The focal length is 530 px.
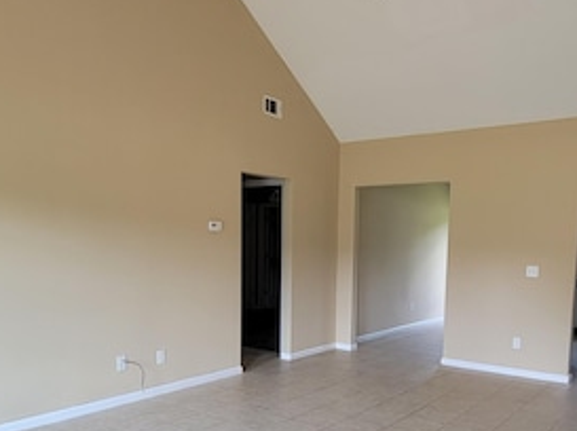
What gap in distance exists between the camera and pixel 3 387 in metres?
3.67

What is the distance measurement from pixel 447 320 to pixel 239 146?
3011mm

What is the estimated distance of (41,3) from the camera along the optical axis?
4.05 meters

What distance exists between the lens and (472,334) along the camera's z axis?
5.75 metres

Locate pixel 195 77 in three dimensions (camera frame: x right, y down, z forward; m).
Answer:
(-0.83, -1.21, 5.10)

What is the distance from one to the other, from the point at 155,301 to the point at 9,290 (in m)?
1.23

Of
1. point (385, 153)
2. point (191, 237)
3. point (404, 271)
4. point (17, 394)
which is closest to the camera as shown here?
point (17, 394)

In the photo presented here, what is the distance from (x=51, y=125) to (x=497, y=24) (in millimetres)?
3615

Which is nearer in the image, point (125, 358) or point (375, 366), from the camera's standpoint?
point (125, 358)

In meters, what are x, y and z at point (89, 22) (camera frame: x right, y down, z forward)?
(-1.49, -1.41, 4.32)

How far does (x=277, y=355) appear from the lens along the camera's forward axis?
6.31 metres

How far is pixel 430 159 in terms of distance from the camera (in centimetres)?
617

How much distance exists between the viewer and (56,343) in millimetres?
3963

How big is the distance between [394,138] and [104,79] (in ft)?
11.2

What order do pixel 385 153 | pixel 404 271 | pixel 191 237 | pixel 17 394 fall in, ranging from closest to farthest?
1. pixel 17 394
2. pixel 191 237
3. pixel 385 153
4. pixel 404 271

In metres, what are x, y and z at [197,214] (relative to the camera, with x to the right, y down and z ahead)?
(-0.84, 0.03, 5.06)

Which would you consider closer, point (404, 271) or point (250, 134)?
point (250, 134)

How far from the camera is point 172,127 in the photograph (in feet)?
16.0

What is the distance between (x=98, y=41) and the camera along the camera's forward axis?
4360mm

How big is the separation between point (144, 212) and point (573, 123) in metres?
4.16

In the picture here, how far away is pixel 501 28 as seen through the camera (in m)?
4.60

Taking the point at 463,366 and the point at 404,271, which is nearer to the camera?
the point at 463,366

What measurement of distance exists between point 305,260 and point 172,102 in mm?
2426
